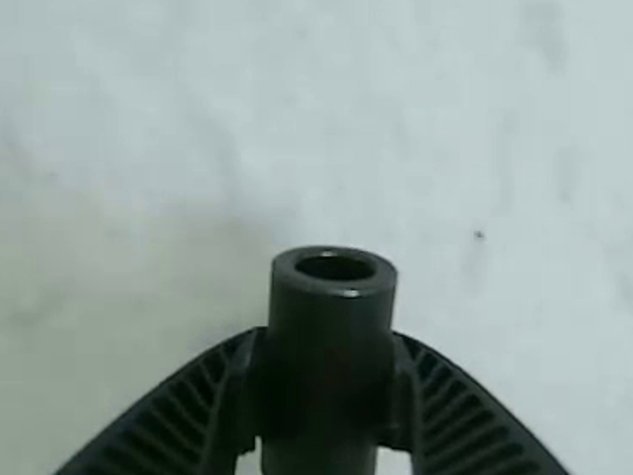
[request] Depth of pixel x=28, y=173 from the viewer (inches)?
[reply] approximately 5.6 in
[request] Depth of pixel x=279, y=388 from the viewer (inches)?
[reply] approximately 4.6 in
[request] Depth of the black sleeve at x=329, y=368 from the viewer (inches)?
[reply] approximately 4.5 in
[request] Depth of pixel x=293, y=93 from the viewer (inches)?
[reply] approximately 5.6 in
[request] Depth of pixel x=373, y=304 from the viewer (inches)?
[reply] approximately 4.4 in
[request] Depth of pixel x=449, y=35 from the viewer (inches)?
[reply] approximately 5.6 in
